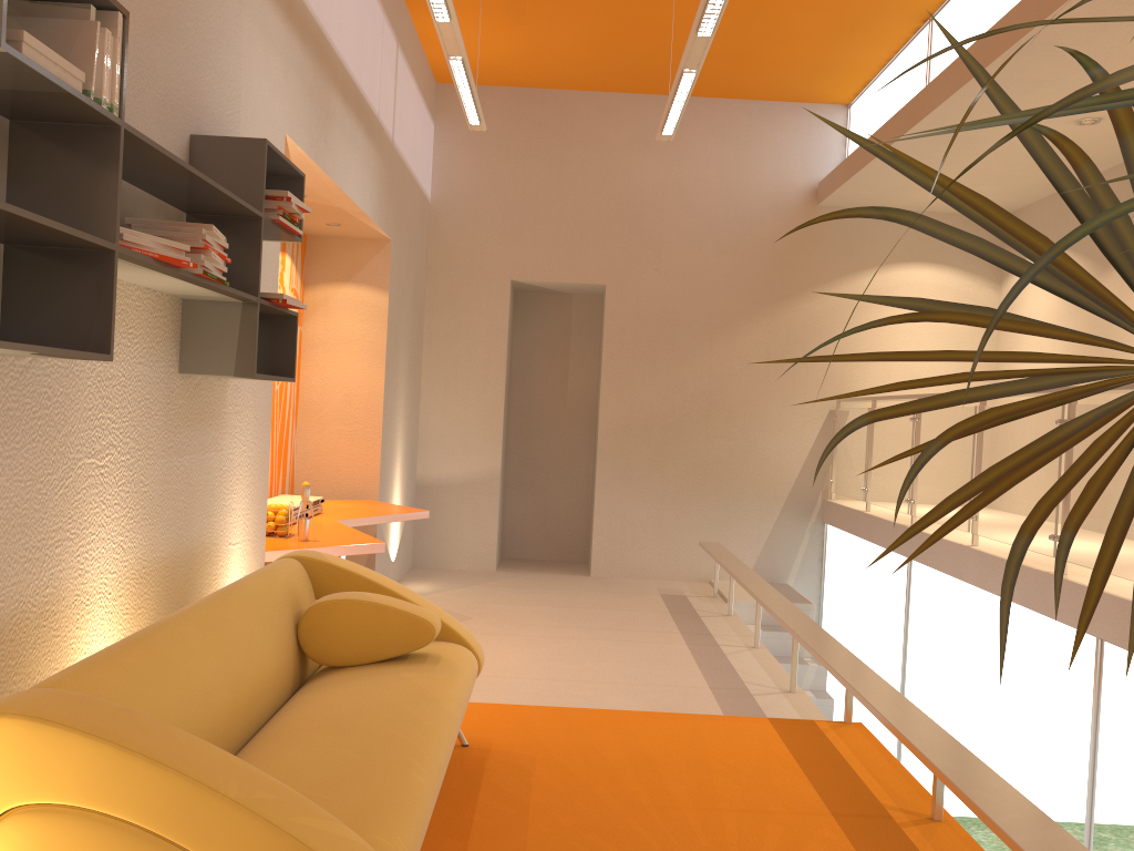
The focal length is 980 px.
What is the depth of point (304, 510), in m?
4.725
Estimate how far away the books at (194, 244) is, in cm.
280.9
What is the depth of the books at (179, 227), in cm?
280.9
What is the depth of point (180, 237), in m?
2.792
